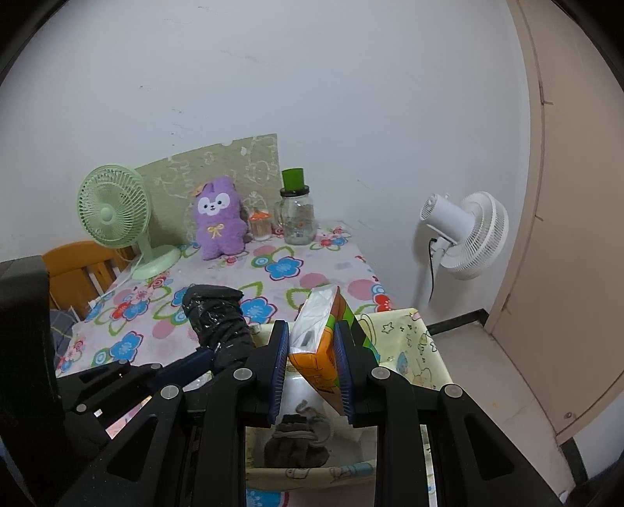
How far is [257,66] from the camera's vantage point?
46.5cm

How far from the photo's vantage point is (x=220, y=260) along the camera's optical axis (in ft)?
1.89

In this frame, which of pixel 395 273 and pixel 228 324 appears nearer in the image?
pixel 228 324

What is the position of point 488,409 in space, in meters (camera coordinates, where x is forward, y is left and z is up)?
(0.719, -0.811, -0.646)

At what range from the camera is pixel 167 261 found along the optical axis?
58.1 cm

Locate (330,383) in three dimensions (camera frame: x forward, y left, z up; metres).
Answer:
(0.113, -0.010, -0.060)

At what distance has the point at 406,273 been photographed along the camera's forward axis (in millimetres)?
879

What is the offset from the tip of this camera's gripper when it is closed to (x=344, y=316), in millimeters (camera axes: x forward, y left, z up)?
(7, -19, 8)

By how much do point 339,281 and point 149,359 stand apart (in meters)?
0.38

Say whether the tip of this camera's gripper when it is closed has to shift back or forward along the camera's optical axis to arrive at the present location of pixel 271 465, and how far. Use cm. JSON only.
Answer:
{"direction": "forward", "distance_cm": 2.7}

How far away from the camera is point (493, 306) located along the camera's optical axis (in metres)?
1.02

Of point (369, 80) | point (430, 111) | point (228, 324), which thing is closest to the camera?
point (228, 324)

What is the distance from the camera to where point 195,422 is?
0.06 m

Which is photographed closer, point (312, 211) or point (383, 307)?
point (383, 307)

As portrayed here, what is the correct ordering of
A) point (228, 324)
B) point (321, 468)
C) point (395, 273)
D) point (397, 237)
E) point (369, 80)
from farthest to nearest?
point (395, 273)
point (397, 237)
point (369, 80)
point (228, 324)
point (321, 468)

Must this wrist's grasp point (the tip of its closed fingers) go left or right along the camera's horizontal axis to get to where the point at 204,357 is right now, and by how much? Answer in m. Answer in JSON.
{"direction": "left", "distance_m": 0.075}

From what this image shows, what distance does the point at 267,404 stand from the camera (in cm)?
6.8

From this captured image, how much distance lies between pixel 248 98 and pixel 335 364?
0.67 meters

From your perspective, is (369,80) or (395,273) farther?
(395,273)

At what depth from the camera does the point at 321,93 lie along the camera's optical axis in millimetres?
530

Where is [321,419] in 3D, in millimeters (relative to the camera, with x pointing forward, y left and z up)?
(212, -12, -157)

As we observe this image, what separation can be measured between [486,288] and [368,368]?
4.199ft

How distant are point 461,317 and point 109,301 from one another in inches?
59.14

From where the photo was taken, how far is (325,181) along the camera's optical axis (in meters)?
0.67

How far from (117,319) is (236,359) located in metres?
0.45

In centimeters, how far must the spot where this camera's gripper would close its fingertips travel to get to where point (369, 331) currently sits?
13.2

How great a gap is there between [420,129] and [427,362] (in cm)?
69.8
